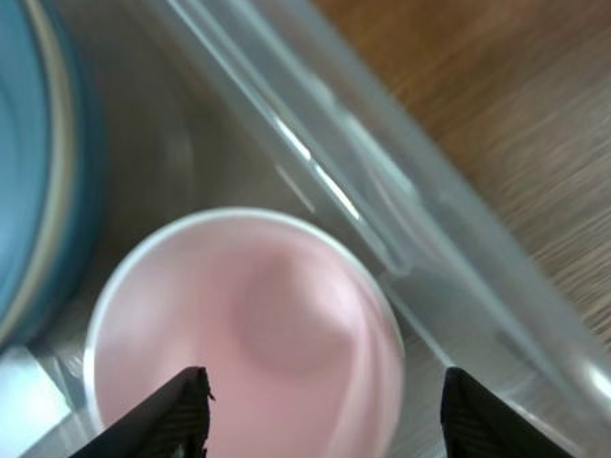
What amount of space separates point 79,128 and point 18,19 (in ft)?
0.11

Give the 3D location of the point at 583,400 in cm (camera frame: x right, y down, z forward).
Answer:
(11.8, 7.3, 18.0)

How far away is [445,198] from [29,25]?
160 millimetres

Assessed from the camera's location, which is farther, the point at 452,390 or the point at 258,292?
the point at 258,292

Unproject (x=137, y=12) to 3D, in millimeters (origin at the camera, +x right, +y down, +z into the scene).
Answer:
(-78, -100, 209)

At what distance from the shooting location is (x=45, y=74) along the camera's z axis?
5.40 inches

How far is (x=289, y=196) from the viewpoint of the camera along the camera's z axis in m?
0.20

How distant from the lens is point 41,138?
13.9 centimetres

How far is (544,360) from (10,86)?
242 millimetres

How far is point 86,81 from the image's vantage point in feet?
0.52

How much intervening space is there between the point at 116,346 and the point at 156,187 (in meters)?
0.10

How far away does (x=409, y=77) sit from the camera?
192 millimetres

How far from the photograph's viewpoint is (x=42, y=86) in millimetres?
137

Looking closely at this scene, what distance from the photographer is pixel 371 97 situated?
19.5 cm

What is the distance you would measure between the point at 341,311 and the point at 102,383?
8.7 centimetres

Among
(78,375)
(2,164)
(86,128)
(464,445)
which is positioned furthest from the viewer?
(78,375)

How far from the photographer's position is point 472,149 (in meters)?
0.19

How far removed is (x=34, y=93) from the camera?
0.14 m

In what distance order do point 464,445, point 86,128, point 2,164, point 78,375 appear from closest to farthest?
point 464,445, point 86,128, point 2,164, point 78,375

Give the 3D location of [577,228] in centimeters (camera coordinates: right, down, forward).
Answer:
(11.6, 0.0, 18.2)

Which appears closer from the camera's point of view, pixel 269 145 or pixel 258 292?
pixel 258 292

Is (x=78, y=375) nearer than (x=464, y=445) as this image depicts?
No

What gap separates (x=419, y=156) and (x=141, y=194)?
0.13 meters
